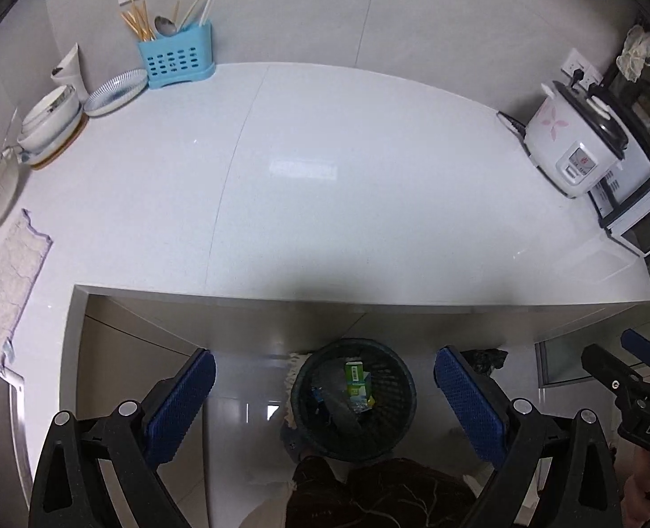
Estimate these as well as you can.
I need to know which is nearer the camera, the spot at (237, 161) or the spot at (140, 414). -> The spot at (140, 414), by the look of it.
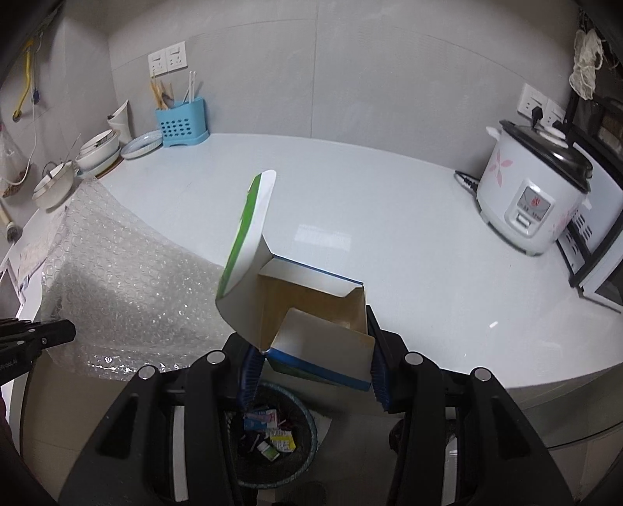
I need to know which is nearer the camera, the spot at (167, 225) or the spot at (197, 68). -> The spot at (167, 225), by the look of it.
